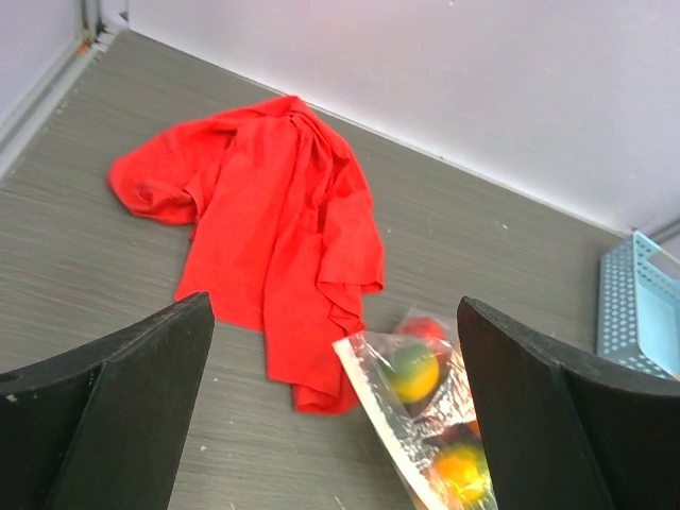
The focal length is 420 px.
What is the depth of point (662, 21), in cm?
59.7
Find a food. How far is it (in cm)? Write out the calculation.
Position in the image: (411, 369)
Opposite edges: (401, 348), (425, 395)
Size in the image = √((425 - 401)² + (395 - 348)²) = 53 px
True size ≈ 5.2 cm
Distance from the camera = focal length × true size / size in the image = 420 × 5.2 / 53 = 41.2 cm
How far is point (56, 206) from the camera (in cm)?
45.1
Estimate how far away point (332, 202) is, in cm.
56.0
